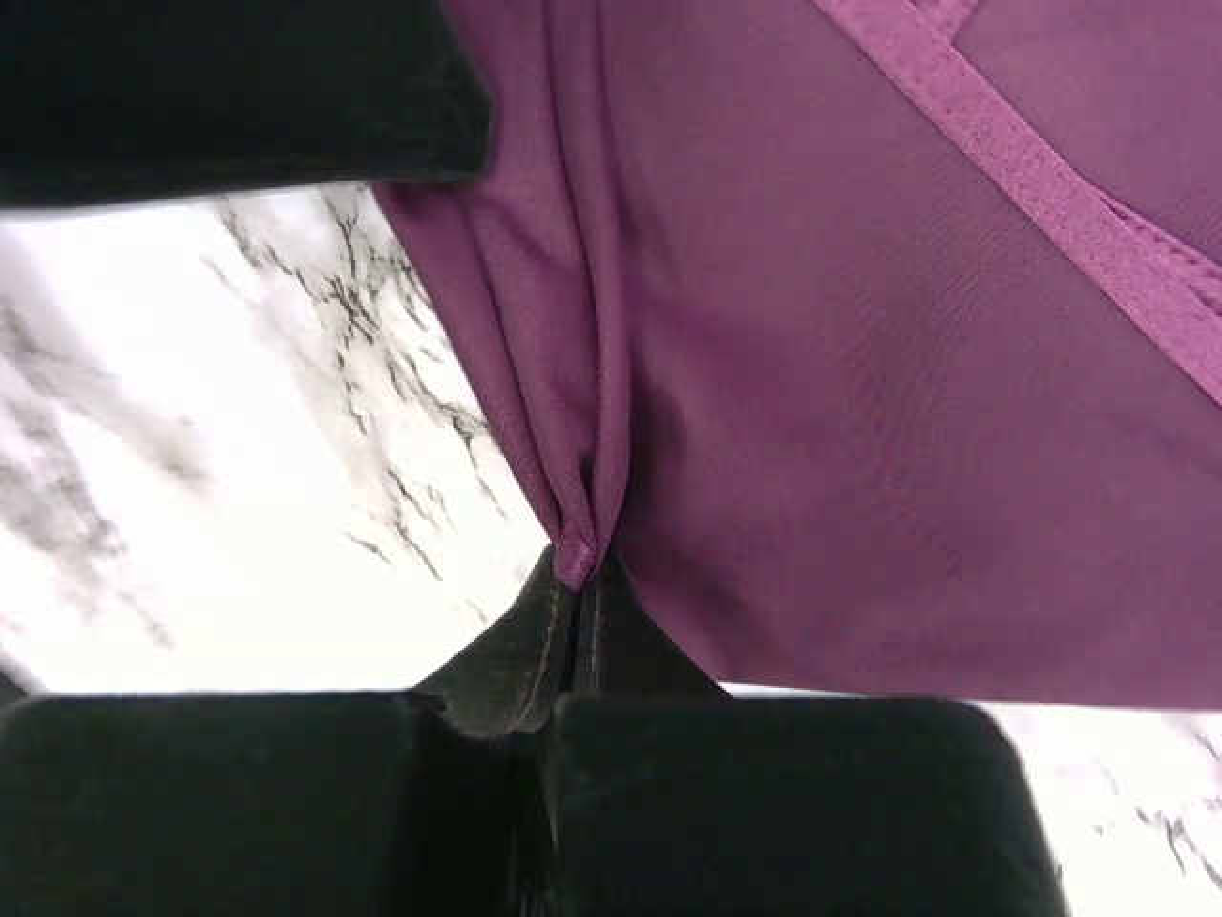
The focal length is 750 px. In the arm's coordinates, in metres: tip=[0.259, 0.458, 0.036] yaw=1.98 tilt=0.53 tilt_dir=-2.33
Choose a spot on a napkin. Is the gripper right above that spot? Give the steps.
Napkin: at (583, 535)
Going straight down, the gripper lands at: (602, 529)
Gap right in the image ~ 0.003 m
Gap up in the image ~ 0.013 m
Image right, in the arm's axes = (cos(yaw), sin(yaw)) = (cos(1.98), sin(1.98)) = (-0.398, 0.917)
Image up, in the arm's axes = (-sin(yaw), cos(yaw)) = (-0.917, -0.398)
Move = gap right * image right + gap up * image up = 0.003 * (-0.398, 0.917) + 0.013 * (-0.917, -0.398) = (-0.013, -0.002) m
Goal = tip + move = (0.259, 0.458) + (-0.013, -0.002) = (0.246, 0.456) m
Distance to move = sqrt((-0.013)**2 + (-0.002)**2) = 0.013 m
Lined up (within 0.02 m)? 0.013 < 0.02, so yes
